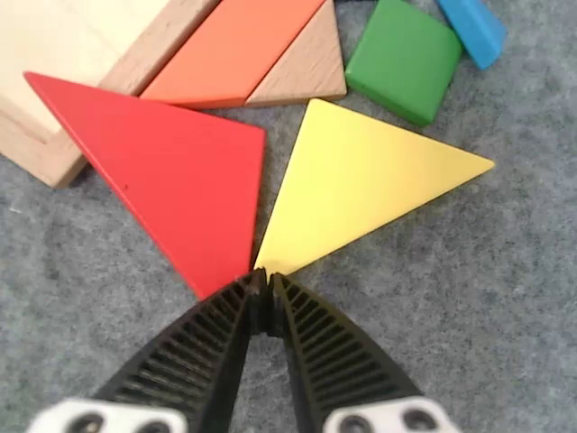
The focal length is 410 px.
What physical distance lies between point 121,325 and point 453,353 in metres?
0.11

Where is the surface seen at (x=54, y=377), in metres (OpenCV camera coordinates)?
(-0.072, 0.048, 0.121)

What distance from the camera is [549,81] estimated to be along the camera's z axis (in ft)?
0.51

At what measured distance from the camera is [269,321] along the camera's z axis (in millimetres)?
119

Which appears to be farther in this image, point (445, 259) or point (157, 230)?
point (445, 259)

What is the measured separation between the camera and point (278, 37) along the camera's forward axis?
131 millimetres

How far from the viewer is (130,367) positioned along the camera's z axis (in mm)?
83

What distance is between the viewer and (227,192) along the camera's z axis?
0.12m

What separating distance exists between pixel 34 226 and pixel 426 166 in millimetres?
125

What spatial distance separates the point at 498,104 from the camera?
0.495ft

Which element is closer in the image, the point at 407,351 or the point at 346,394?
the point at 346,394

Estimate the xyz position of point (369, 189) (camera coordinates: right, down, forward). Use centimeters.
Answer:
(2.4, -0.9, 13.4)

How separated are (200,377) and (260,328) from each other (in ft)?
0.11

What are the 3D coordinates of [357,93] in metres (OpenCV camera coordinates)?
(0.021, -0.043, 0.143)

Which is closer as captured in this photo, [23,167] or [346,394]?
[346,394]

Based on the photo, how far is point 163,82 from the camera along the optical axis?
12.5 centimetres

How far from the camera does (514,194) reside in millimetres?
149

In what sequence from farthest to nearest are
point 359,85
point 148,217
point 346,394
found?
point 359,85, point 148,217, point 346,394

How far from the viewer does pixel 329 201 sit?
5.23 inches

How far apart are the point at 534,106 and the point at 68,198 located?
16.5cm

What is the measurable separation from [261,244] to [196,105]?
4.9cm

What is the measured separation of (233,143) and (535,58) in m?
0.12

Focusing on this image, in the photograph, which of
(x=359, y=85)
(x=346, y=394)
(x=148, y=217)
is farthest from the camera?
(x=359, y=85)
